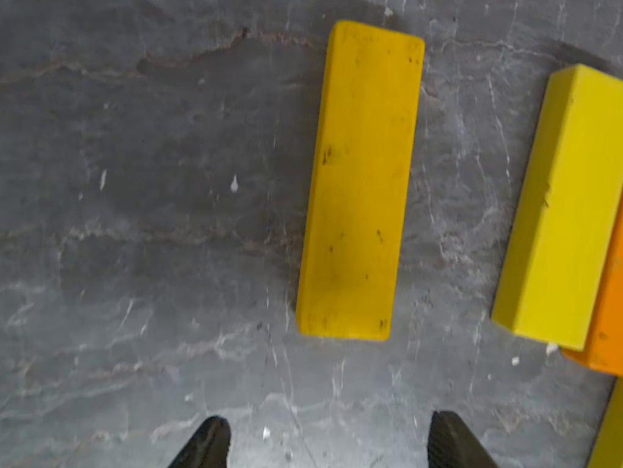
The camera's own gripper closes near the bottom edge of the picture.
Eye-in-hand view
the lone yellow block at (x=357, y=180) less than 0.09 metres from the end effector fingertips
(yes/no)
Yes

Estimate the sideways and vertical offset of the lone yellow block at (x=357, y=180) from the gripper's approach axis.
Right by 0.008 metres / up by 0.040 metres

